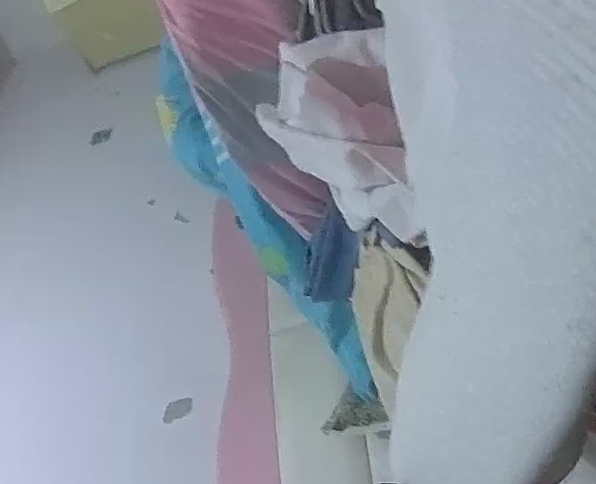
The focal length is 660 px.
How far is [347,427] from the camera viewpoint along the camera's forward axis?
1.160m

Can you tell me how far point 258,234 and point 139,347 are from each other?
87.6 cm

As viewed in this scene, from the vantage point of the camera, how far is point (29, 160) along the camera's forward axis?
2.398 m

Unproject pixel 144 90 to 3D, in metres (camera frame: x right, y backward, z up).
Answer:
(-0.577, -2.413, 0.563)

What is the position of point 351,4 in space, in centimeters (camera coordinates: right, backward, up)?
(3.9, -56.1, 20.7)

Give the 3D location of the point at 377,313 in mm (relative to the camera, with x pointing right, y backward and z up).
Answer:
(82, -690, -74)

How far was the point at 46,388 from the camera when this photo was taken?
1.705m

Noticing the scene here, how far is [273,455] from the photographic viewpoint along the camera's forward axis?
129.5cm

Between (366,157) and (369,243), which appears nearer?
(366,157)

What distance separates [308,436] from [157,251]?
82.1cm

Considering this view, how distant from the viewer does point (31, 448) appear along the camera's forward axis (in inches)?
62.97

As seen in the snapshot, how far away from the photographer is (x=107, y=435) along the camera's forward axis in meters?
1.549

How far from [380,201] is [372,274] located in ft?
0.459

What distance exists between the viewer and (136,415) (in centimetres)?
155.7

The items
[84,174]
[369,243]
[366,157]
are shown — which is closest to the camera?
[366,157]

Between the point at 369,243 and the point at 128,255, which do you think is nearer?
the point at 369,243

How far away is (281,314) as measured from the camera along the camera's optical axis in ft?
4.872

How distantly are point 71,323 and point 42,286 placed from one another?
0.214 metres

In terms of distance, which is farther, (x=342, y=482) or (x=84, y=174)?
(x=84, y=174)

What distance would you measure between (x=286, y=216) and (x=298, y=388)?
60.2cm

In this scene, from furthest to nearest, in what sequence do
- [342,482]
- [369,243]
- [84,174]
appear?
[84,174]
[342,482]
[369,243]

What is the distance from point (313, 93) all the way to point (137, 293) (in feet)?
4.512

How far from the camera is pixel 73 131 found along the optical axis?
7.895ft
